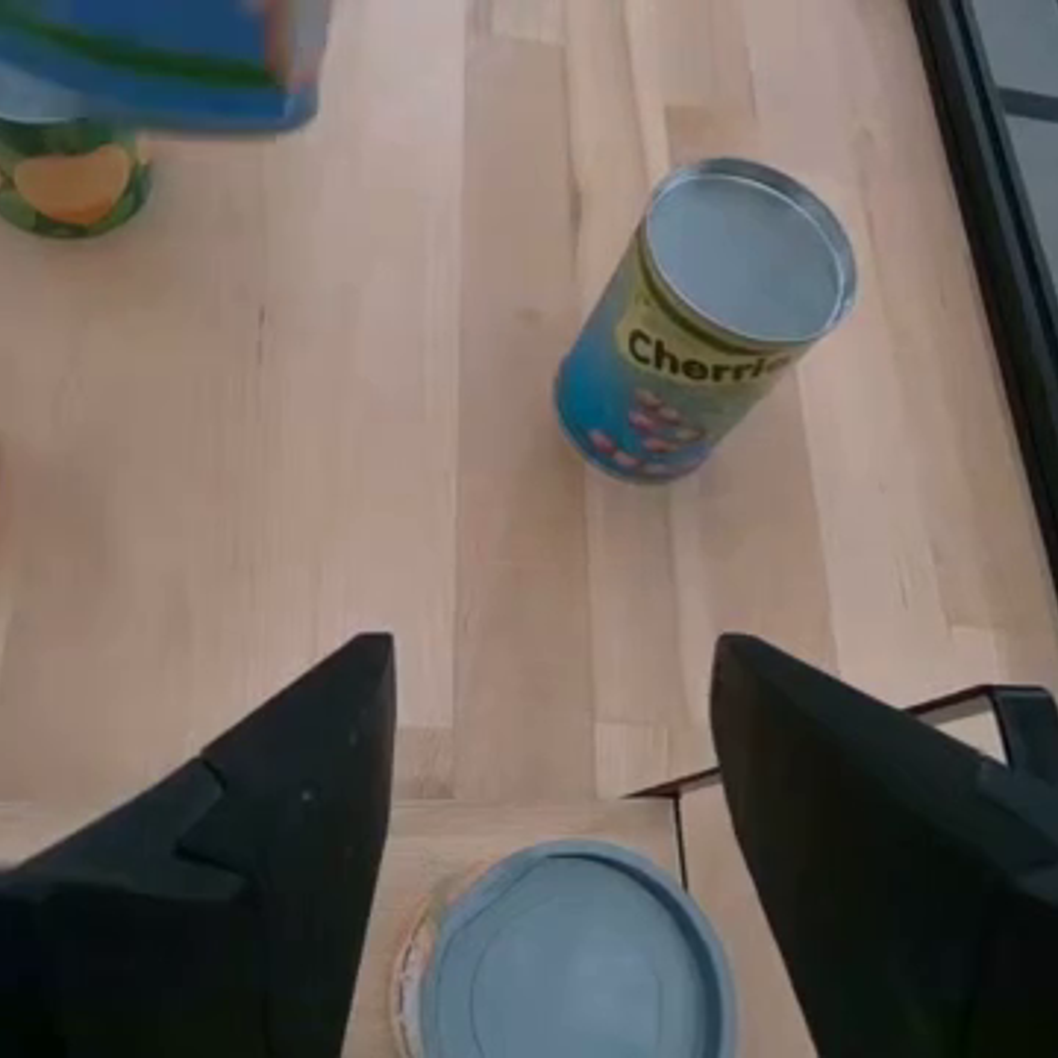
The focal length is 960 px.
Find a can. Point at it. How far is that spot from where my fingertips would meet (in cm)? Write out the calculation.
Where the fingertips would meet: pixel (559, 690), depth ≈ 10.9 cm
Can: pixel (730, 292), depth ≈ 27.8 cm
Forward = object depth - fingertip depth = 27.8 - 10.9 = 16.9 cm
Right of the fingertips ≈ 6.6 cm
Down from the fingertips ≈ -8.7 cm
Total distance = sqrt(forward^2 + right^2 + down^2) = sqrt(16.9^2 + 6.6^2 + (-8.7)^2) = 20.1 cm
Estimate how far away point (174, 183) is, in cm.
36.9
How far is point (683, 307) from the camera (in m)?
0.274
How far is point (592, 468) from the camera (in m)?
0.356
